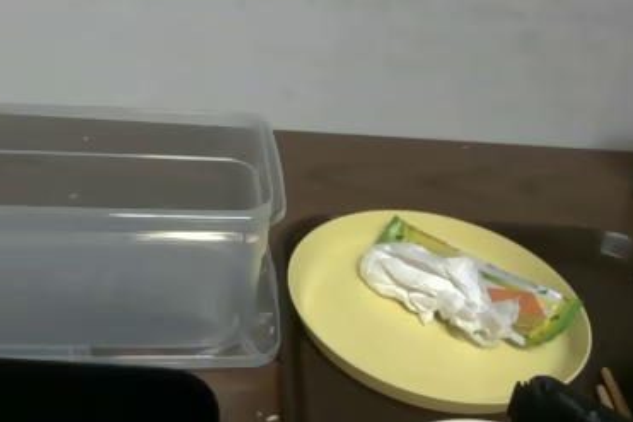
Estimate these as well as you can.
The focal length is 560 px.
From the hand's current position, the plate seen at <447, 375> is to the right.
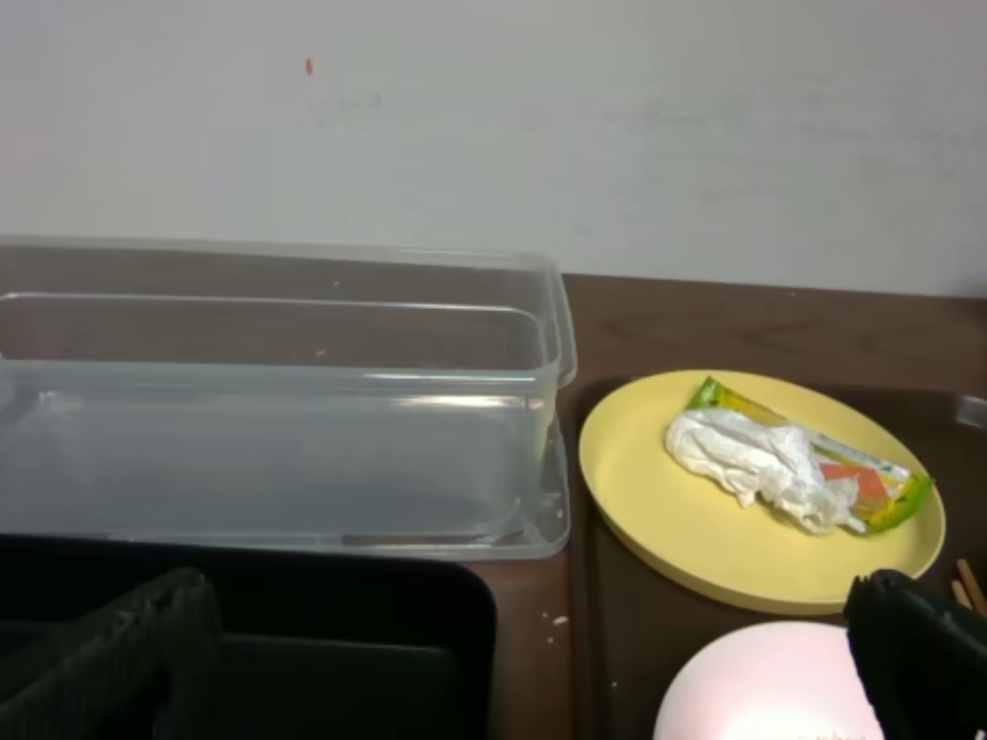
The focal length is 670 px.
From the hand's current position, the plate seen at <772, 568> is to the right.
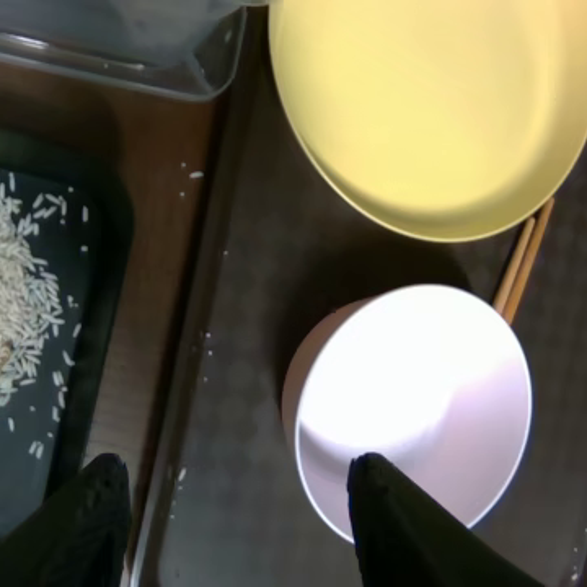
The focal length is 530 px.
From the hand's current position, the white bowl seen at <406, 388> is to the right.
